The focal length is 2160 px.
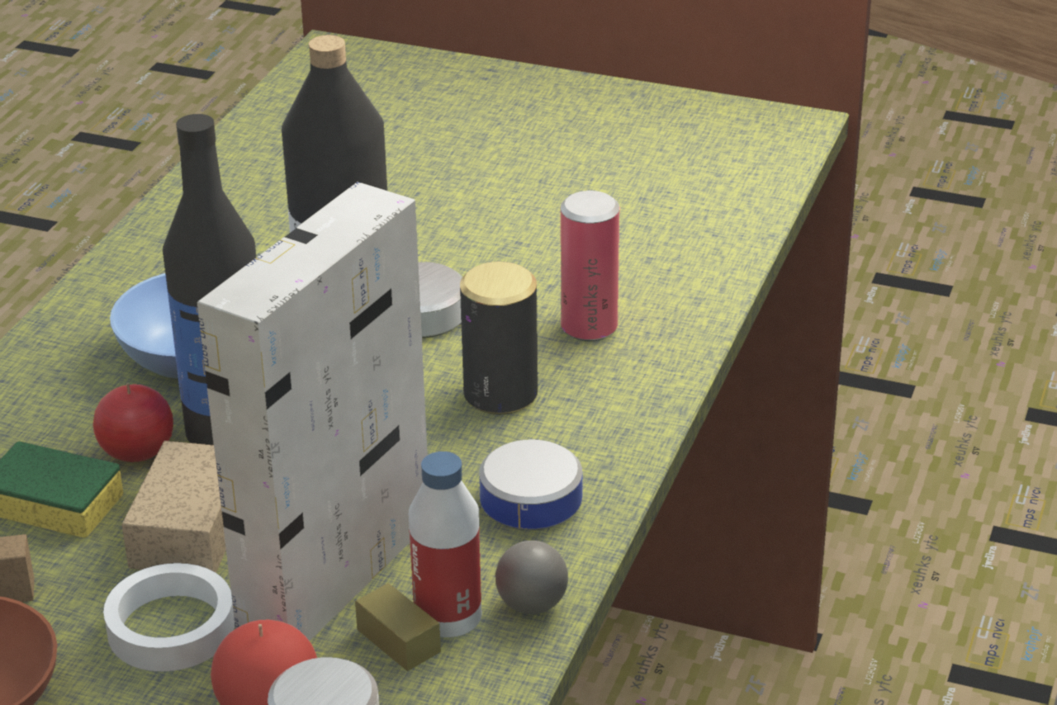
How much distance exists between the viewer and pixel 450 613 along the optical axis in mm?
1644

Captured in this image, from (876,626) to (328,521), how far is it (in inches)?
53.82

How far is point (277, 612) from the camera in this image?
161.7 cm

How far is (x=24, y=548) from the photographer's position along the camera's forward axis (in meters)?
1.68

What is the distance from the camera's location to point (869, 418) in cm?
321.0

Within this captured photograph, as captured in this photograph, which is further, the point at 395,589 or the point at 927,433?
the point at 927,433

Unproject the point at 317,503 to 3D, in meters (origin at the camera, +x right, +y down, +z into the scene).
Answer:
(-0.157, 0.113, 1.604)

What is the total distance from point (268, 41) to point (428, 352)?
241.4cm

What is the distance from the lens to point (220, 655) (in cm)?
155.5

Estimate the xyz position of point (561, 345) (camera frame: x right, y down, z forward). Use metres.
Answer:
(0.031, -0.006, 1.984)

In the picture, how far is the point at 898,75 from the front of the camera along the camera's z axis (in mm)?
4122

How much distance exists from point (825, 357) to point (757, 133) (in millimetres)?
340

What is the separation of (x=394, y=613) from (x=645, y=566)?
120.3 cm

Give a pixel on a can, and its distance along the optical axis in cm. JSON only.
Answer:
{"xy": [590, 265], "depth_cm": 193.8}

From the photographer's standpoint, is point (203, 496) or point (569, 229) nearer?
point (203, 496)

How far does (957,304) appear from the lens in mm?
3462

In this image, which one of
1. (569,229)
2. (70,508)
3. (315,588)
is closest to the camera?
(315,588)

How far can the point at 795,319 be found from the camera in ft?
8.26
